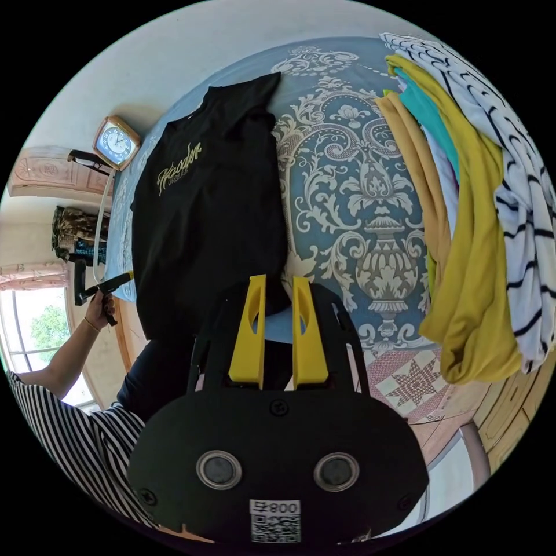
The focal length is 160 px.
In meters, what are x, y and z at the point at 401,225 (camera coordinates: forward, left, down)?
(0.146, -0.136, -0.065)

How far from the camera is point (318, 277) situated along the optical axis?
18.6 cm

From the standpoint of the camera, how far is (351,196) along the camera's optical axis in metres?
0.17

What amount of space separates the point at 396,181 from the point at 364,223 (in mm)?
73

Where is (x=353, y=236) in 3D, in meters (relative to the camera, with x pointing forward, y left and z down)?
(0.169, -0.083, -0.053)

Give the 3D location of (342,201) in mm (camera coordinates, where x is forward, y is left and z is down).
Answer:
(173, -75, -98)

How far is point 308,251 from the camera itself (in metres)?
0.19

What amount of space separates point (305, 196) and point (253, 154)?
12.5 centimetres

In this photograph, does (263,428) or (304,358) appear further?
(304,358)

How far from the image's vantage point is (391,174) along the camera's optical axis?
0.473 feet

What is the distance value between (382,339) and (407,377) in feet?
2.50

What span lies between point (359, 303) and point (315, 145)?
0.22 metres

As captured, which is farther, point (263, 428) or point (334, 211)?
point (334, 211)

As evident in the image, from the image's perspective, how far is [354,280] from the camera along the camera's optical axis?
0.17m

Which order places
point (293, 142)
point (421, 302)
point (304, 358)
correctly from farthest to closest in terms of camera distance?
1. point (293, 142)
2. point (421, 302)
3. point (304, 358)

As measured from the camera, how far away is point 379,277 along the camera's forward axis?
159mm

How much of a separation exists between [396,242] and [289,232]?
0.423 feet

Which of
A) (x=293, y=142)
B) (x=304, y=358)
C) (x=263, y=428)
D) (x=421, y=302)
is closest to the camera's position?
(x=263, y=428)

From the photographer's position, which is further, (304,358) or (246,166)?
(246,166)

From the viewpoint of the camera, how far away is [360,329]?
0.17 meters

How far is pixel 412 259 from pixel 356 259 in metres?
0.07

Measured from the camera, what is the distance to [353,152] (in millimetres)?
161

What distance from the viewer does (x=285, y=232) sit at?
0.20 meters
